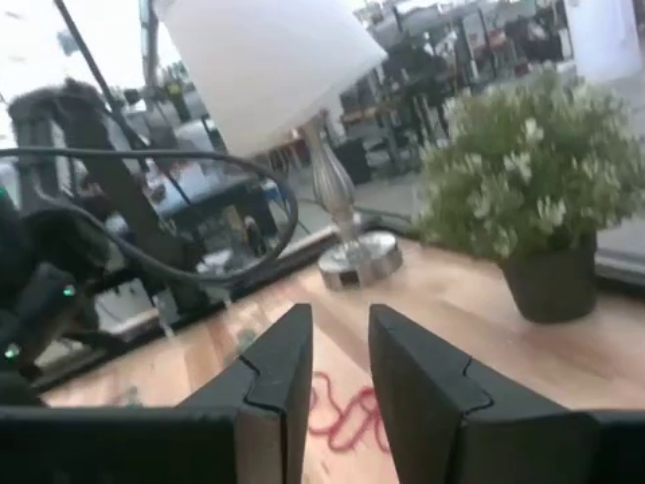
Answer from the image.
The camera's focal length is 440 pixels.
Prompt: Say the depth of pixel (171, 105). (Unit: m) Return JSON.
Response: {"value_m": 1.593}

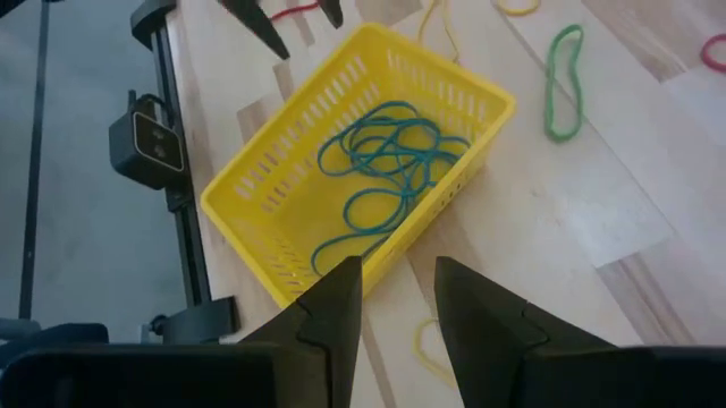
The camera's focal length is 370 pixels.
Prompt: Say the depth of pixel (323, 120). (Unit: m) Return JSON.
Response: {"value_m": 0.247}

